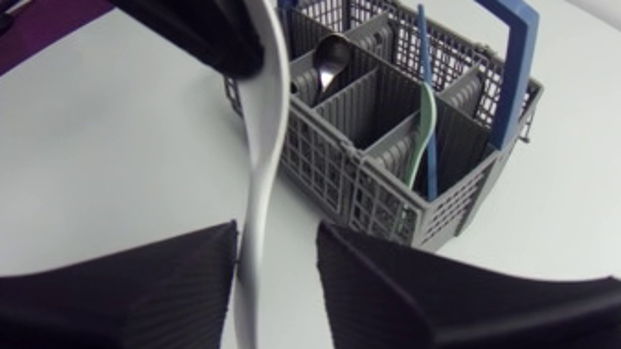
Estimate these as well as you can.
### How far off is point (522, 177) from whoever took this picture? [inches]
14.5 inches

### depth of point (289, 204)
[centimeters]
36.9 centimeters

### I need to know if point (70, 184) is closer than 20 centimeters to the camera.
no

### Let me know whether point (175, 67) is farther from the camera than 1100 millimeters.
no

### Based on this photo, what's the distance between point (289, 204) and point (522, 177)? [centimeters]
22.5 centimeters

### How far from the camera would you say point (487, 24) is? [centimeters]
51.9 centimeters

